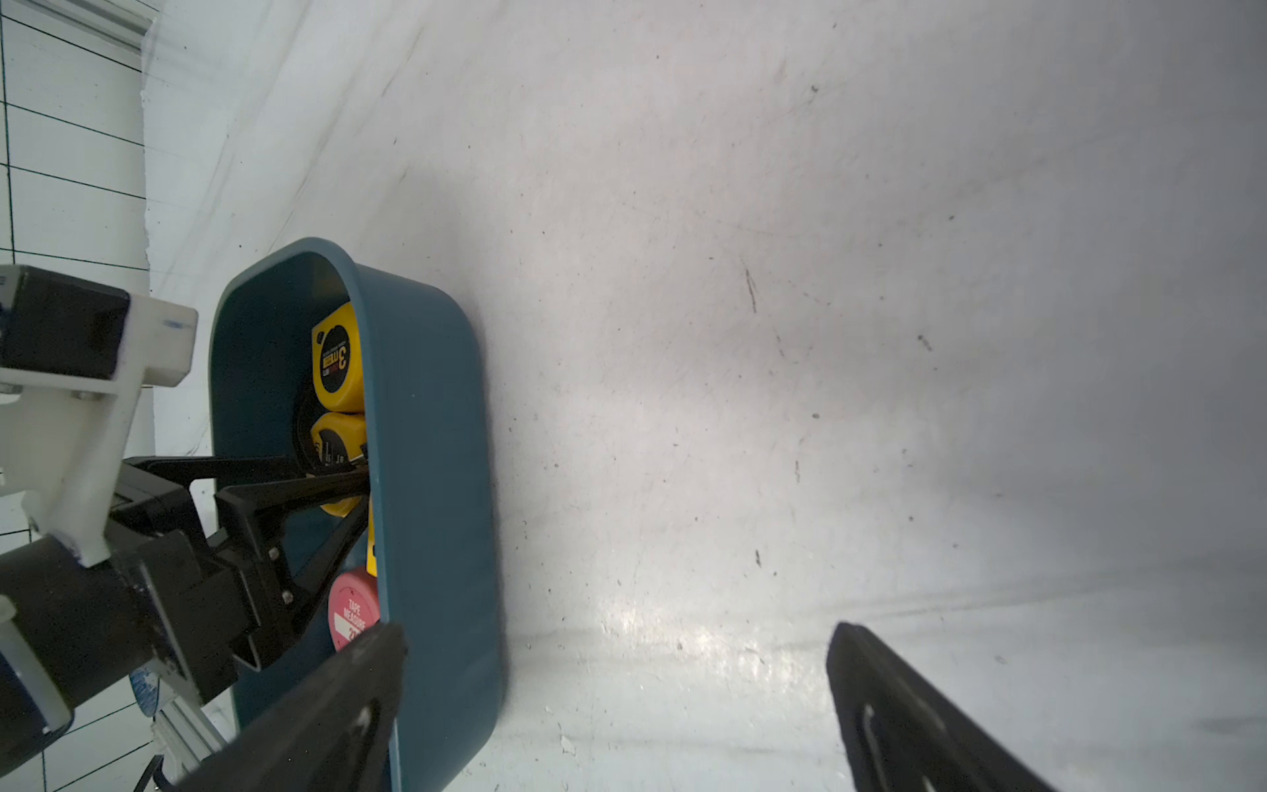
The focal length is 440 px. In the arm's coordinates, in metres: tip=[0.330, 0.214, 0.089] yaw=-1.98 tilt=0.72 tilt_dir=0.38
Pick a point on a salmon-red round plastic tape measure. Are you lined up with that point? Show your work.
Salmon-red round plastic tape measure: pixel (354, 612)
Going straight down, the gripper lands at: (728, 552)
Offset right in the image ≈ -0.207 m
Offset up in the image ≈ -0.060 m
Image right, in the arm's axes = (cos(yaw), sin(yaw)) = (cos(-1.98), sin(-1.98)) = (-0.398, -0.917)
Image up, in the arm's axes = (-sin(yaw), cos(yaw)) = (0.917, -0.398)
Move = offset right × image right + offset up × image up = -0.207 × (-0.398, -0.917) + (-0.060) × (0.917, -0.398) = (0.027, 0.214) m
Target = tip + move = (0.330, 0.214) + (0.027, 0.214) = (0.357, 0.428) m
Length of the move = √(0.027² + 0.214²) = 0.216 m
Lined up (within 0.02 m)? 0.216 ≥ 0.02, so no
